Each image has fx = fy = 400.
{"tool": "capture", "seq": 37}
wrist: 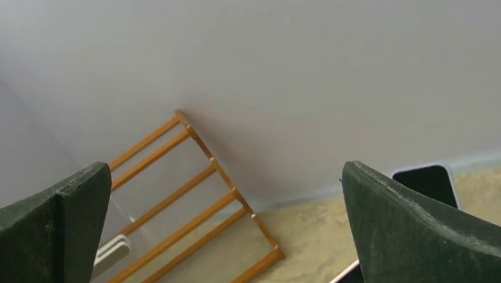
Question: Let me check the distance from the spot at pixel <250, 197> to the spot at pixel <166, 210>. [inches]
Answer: 7.7 inches

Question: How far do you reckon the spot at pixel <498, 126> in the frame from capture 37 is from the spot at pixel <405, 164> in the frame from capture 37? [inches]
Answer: 6.3 inches

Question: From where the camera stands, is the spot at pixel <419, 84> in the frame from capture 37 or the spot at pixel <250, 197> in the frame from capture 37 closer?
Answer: the spot at pixel <419, 84> in the frame from capture 37

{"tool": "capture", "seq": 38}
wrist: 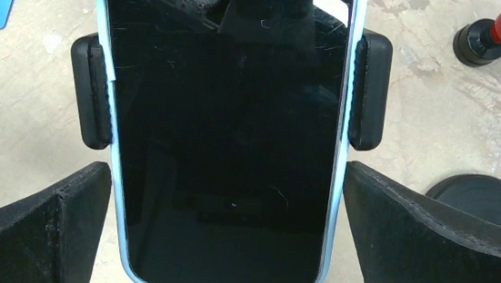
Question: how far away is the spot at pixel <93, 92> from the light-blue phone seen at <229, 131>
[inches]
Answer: 1.7 inches

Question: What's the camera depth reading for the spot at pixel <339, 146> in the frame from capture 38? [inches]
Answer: 5.2 inches

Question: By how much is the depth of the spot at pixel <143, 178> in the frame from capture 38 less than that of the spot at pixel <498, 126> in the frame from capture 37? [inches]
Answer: 21.0 inches

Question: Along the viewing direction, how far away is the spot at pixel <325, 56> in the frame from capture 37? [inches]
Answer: 25.5 inches

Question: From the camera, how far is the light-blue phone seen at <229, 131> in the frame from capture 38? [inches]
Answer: 5.0 inches

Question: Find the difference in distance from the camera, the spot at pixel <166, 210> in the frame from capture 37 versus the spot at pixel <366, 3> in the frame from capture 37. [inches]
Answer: 9.6 inches

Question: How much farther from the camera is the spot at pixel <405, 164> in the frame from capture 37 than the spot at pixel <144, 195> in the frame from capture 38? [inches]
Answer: 24.4 inches

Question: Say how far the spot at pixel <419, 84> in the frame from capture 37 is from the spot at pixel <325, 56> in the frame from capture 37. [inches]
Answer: 6.2 inches

